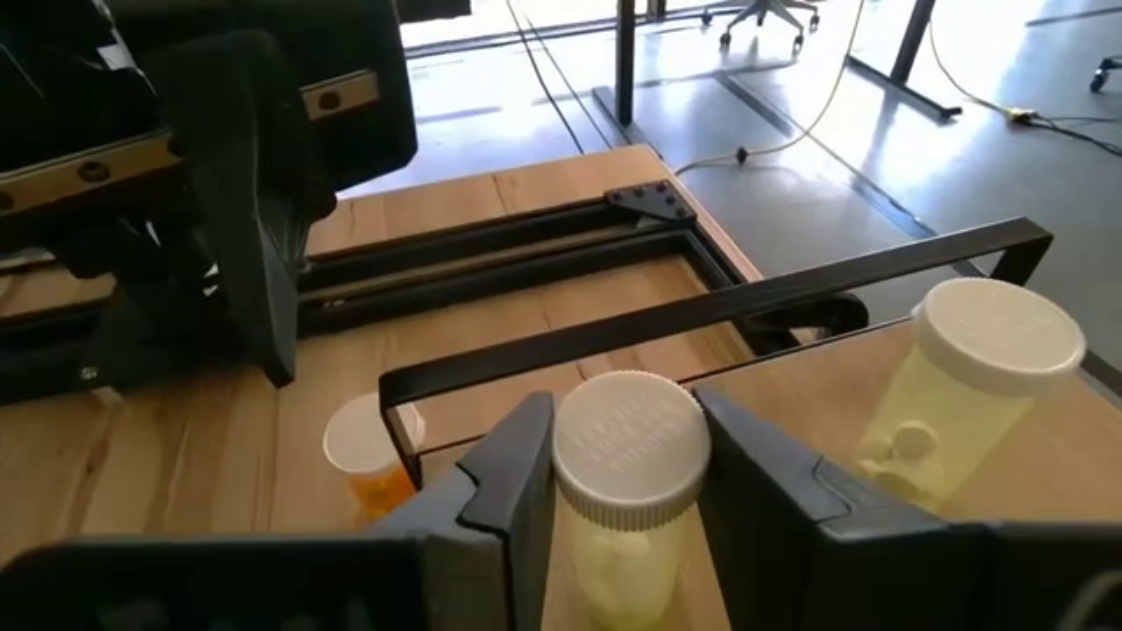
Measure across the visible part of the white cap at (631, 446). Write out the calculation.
Actual span ≈ 2.6 cm
Endpoints: (631, 372), (631, 530)
Span in pixels = 530 - 372 = 158 px
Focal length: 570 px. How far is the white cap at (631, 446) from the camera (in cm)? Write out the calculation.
Distance from the camera = focal length × actual span / span in pixels = 570 × 2.6 / 158 = 9.4 cm
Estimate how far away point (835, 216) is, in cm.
202.3
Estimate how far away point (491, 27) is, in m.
3.412
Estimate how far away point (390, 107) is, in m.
0.180
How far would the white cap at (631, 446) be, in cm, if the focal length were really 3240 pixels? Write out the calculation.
Distance from the camera = focal length × actual span / span in pixels = 3240 × 2.6 / 158 = 53.3 cm
